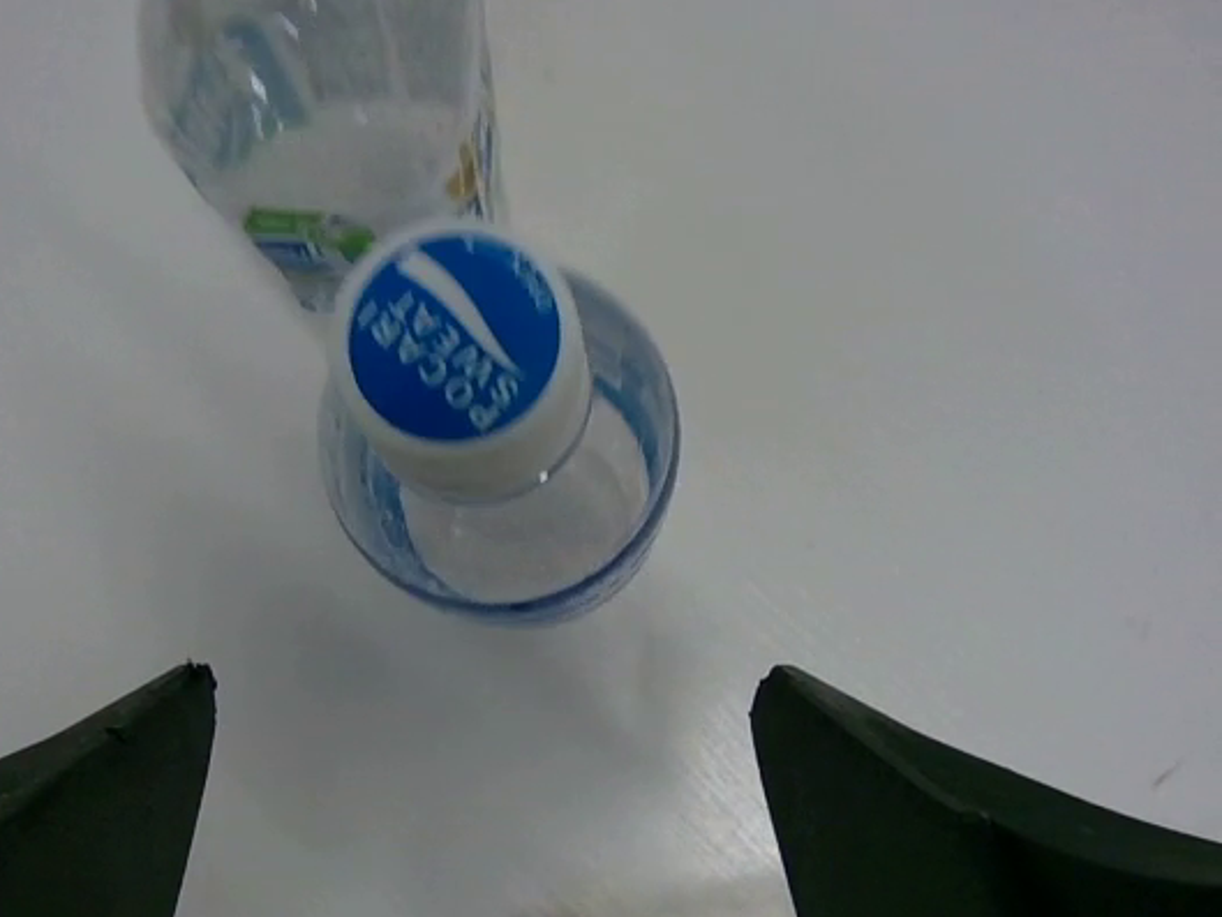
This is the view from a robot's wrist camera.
Which would a tape measure from the camera show a bigger reading for, the white cap at (460, 368) or the bottle at (326, 118)?
Answer: the bottle
If you slide a sheet of paper up over the printed photo from its bottom edge, which of the white cap at (460, 368) or the bottle at (326, 118) gets hidden first?
Answer: the white cap
If someone wrongly assumed the bottle at (326, 118) and the white cap at (460, 368) were equally far from the camera, would they overestimate or underestimate how big the white cap at (460, 368) is compared with the bottle at (326, 118)?
Answer: overestimate
Would the white cap at (460, 368) have a bigger row number than the bottle at (326, 118) in an image array where row 0 is the top?
Answer: yes
